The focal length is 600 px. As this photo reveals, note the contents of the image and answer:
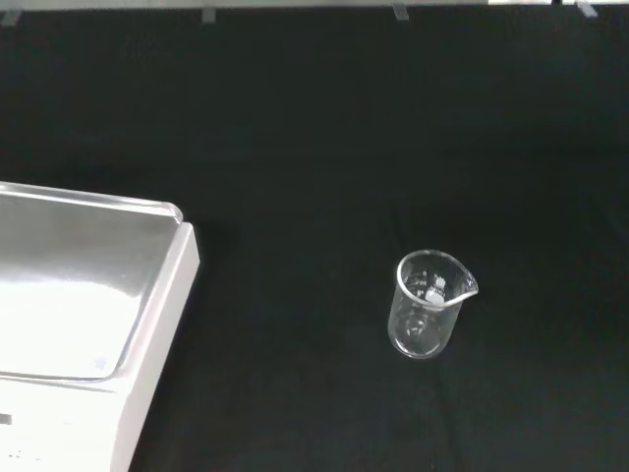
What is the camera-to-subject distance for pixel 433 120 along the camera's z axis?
0.696 metres

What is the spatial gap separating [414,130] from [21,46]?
49.3 cm

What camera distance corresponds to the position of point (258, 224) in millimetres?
570

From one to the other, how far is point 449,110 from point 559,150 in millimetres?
131

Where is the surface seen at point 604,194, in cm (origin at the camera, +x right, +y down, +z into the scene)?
(29.7, -4.4, 62.6)

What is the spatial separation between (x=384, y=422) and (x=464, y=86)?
0.462 meters

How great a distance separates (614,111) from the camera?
0.727 m

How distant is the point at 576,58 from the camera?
80.5 centimetres

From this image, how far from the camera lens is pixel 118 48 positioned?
75.8cm

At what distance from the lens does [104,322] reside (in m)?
0.413

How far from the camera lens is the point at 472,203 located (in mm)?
607

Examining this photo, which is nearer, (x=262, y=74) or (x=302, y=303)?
(x=302, y=303)

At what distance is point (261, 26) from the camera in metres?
0.815

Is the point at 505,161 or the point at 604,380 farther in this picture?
the point at 505,161

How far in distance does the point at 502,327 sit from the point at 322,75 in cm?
39.5

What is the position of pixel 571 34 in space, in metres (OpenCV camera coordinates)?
(0.355, -0.283, 0.846)

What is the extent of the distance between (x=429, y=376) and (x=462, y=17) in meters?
0.589

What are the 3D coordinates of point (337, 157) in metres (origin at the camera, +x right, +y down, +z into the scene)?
(0.022, -0.085, 0.641)

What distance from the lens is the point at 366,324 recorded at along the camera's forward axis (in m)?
0.500

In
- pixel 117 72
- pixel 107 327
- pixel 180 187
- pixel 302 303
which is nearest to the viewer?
pixel 107 327

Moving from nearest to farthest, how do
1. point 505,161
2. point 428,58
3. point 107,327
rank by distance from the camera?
point 107,327, point 505,161, point 428,58

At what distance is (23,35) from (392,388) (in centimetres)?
64.3

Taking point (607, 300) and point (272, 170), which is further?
point (272, 170)
